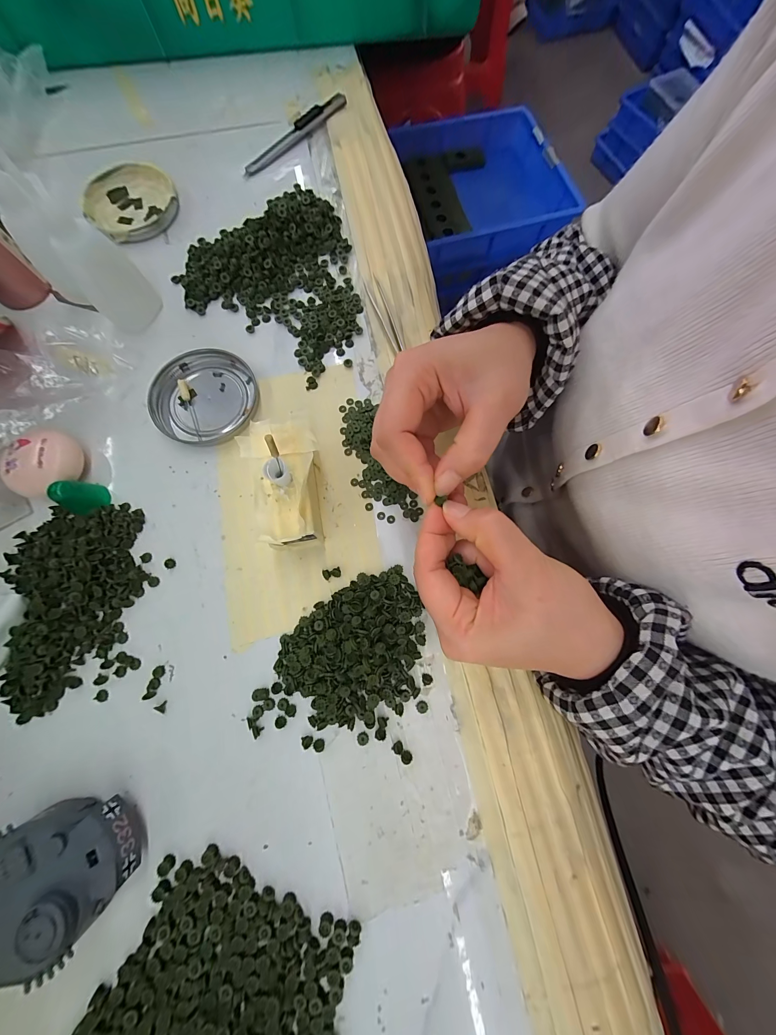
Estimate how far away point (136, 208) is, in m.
0.293
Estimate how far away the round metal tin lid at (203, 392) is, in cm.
25.4
